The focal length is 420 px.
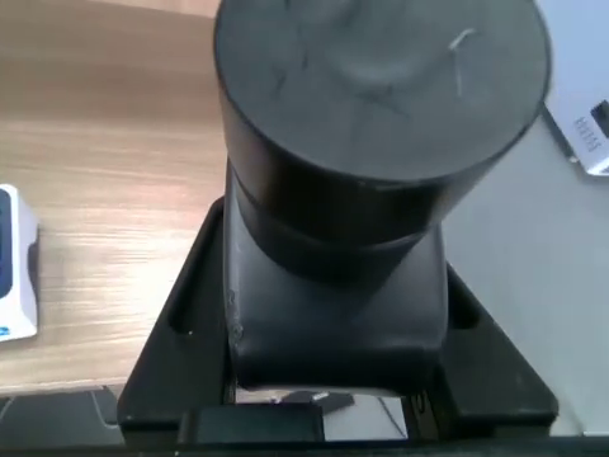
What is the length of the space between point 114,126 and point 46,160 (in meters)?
0.083

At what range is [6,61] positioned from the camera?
0.438 metres

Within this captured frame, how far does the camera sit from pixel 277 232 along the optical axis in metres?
0.062

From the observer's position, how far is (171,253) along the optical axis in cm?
40.8

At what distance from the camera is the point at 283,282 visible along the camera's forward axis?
0.072 metres

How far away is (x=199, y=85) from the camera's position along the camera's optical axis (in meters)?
0.517

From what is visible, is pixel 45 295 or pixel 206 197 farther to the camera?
pixel 206 197

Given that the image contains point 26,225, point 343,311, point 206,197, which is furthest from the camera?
point 206,197

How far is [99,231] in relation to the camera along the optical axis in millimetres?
391

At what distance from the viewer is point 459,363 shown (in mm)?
81

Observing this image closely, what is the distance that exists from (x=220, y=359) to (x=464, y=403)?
44 mm

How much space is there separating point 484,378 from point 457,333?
10 mm

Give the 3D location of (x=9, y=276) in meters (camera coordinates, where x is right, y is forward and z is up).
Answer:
(-0.220, 0.289, -0.036)

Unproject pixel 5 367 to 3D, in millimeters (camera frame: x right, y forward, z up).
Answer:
(-243, 313, -113)

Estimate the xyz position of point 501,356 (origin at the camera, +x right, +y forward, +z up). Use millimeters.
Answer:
(38, 83, -25)

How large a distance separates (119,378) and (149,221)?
6.10 inches

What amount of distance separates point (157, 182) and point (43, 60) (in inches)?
8.16

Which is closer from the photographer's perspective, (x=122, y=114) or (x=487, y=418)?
(x=487, y=418)

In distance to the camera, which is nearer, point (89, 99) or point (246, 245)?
point (246, 245)

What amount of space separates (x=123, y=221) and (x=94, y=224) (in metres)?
0.028

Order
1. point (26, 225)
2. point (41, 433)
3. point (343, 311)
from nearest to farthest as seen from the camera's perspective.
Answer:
point (343, 311) < point (26, 225) < point (41, 433)

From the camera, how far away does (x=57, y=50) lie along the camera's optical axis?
468mm

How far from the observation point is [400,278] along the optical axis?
0.073 m
